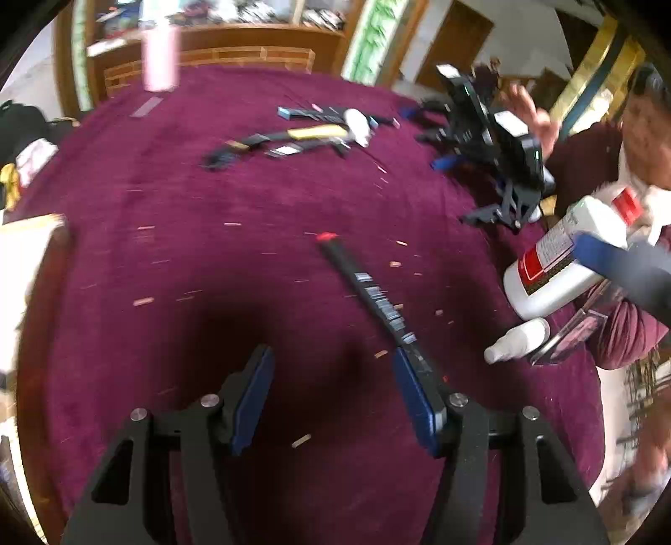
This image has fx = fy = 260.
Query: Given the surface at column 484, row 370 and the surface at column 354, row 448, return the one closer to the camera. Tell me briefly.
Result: It's the surface at column 354, row 448.
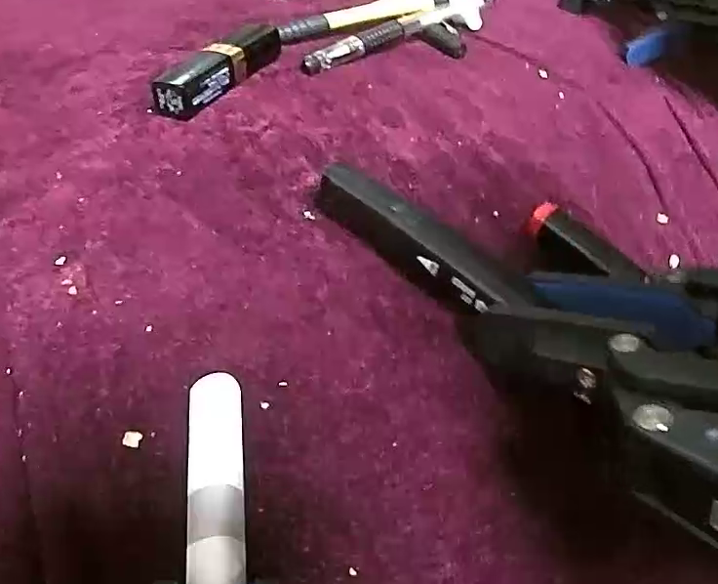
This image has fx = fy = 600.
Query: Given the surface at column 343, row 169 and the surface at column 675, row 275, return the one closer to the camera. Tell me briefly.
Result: It's the surface at column 675, row 275.
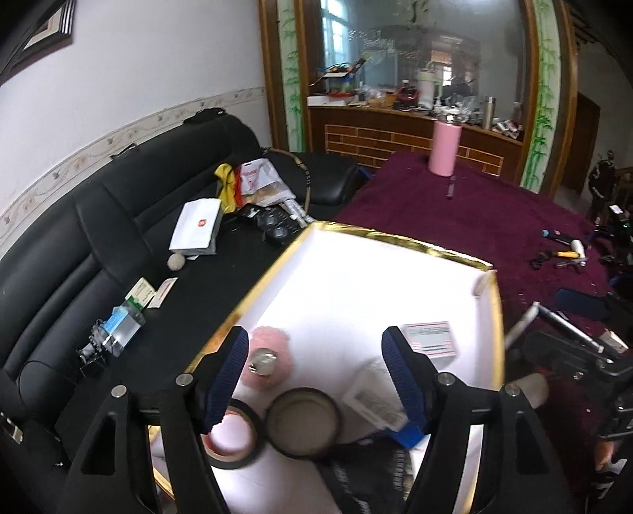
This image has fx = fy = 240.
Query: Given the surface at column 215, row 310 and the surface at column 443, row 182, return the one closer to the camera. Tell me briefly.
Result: It's the surface at column 443, row 182.
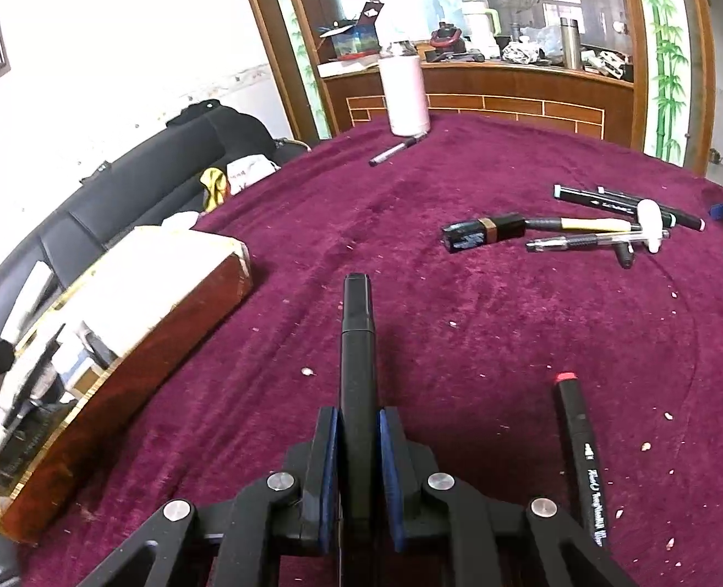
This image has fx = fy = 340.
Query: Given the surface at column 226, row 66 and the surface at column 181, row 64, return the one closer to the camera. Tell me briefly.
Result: It's the surface at column 181, row 64.
